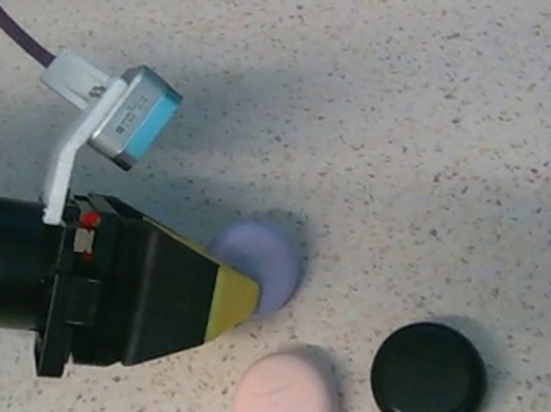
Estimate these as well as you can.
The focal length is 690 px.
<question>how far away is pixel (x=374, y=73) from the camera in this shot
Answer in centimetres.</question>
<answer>41.1 cm</answer>
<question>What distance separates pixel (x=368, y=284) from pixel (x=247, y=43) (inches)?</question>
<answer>7.7 in</answer>
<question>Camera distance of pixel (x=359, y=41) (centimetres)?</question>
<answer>42.7 cm</answer>
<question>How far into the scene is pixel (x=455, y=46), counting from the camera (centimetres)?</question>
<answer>40.1 cm</answer>
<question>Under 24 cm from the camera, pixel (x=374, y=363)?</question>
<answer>No</answer>
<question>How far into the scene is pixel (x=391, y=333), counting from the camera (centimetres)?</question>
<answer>31.6 cm</answer>
